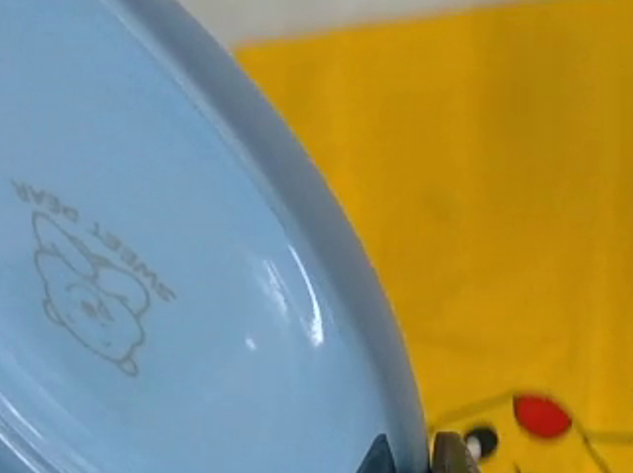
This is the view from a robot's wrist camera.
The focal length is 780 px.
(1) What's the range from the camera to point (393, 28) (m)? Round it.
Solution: ~0.47 m
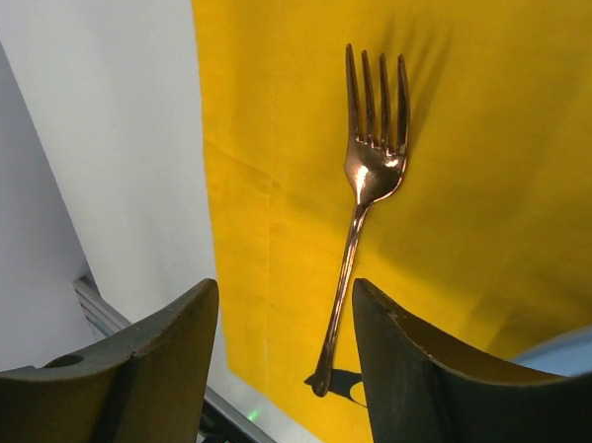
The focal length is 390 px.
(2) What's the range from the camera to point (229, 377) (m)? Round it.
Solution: ~0.33 m
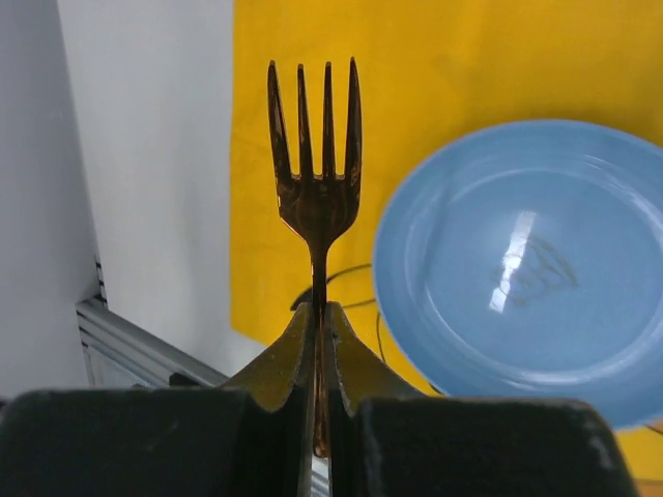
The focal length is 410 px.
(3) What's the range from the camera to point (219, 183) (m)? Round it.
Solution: ~0.37 m
